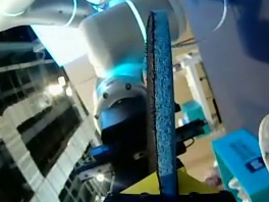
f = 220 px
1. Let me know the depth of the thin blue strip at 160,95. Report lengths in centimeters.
About 8.6 centimeters.
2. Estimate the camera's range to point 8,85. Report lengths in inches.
About 177.6 inches.
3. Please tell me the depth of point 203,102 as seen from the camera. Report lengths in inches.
About 74.7 inches.
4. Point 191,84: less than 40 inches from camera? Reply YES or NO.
NO.
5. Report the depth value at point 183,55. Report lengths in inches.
About 83.0 inches.
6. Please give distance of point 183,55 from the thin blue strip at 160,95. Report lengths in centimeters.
About 212.9 centimeters.
